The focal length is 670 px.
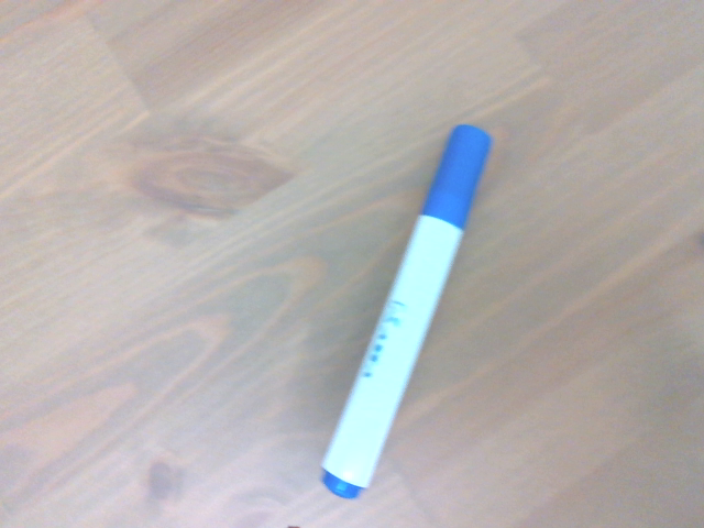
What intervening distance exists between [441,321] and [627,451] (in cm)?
7.7

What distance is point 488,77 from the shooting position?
256mm

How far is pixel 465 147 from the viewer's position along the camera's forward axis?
23.8 centimetres

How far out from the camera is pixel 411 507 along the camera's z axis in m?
0.23

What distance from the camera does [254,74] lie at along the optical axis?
10.06 inches

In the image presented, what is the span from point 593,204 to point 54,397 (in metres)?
0.21

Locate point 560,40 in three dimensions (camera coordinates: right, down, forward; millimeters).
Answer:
(79, -84, 258)

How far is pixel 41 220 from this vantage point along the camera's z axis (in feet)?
0.81

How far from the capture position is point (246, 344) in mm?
240

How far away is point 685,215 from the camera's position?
247 millimetres

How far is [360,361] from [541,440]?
2.70 inches

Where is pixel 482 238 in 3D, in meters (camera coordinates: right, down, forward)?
(0.047, -0.007, 0.246)

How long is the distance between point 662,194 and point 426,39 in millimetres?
106

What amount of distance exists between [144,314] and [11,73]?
0.351ft

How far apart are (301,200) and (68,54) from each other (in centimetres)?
10.6

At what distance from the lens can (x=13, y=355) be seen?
0.24 meters

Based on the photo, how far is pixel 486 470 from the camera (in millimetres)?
232

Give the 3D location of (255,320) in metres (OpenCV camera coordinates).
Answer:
(-0.035, 0.023, 0.242)
